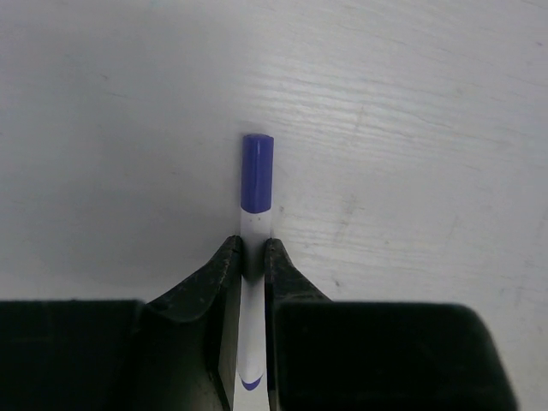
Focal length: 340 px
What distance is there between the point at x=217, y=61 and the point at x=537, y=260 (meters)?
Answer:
0.19
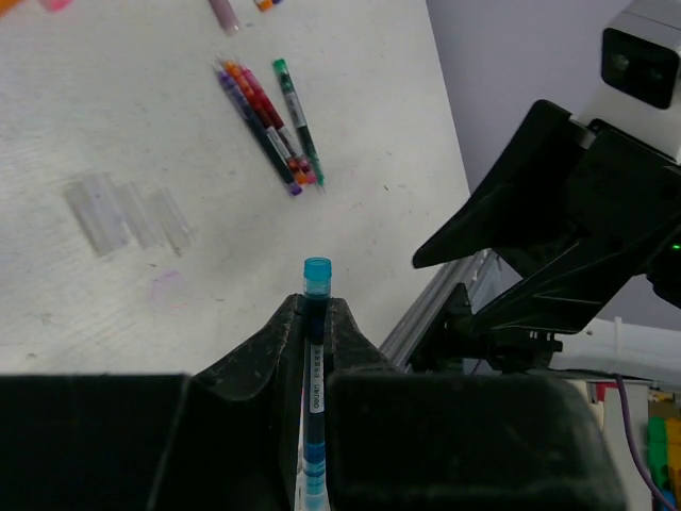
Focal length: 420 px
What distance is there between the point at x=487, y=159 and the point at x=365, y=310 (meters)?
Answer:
0.44
